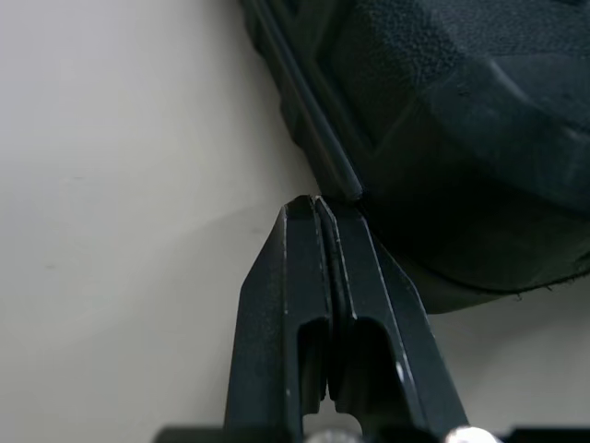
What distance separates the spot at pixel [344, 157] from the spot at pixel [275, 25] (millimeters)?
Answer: It comes to 65 mm.
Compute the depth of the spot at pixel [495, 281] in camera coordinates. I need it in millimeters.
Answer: Somewhere near 73 mm.
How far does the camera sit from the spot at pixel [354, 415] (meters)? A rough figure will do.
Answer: 0.06 m or so.
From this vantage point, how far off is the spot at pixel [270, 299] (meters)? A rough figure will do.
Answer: Depth: 0.06 m.
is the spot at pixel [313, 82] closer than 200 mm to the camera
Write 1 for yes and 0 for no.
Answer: 1
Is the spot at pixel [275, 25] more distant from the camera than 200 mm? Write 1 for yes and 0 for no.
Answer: 0
